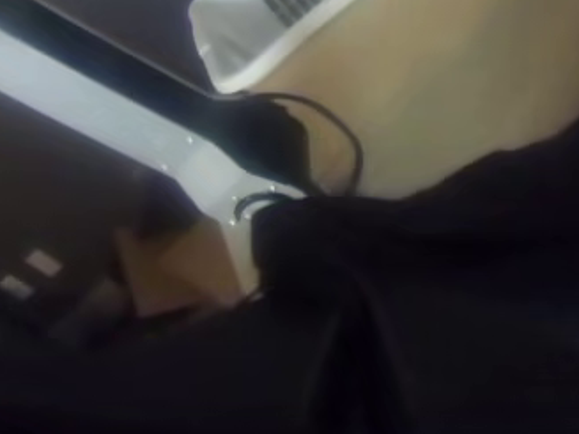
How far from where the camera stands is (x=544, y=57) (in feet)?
1.43

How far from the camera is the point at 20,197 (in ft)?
5.79

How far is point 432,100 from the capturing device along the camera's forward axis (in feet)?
1.61

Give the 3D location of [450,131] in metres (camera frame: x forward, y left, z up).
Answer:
(0.461, -0.126, 0.065)

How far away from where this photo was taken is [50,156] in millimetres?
1702

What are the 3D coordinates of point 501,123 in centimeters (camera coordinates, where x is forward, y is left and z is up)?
(43.3, -15.9, 6.8)

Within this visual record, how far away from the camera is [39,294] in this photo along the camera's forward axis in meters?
2.03

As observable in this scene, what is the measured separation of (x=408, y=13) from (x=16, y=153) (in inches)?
56.40

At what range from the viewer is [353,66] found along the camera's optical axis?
0.58 metres

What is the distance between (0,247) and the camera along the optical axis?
1.86 metres

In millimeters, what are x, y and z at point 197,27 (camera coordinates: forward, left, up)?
(875, 142, 279)

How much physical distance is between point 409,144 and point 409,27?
0.487ft

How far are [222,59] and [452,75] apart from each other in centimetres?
38.9

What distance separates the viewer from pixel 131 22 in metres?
1.51

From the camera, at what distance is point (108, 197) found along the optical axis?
1847 mm
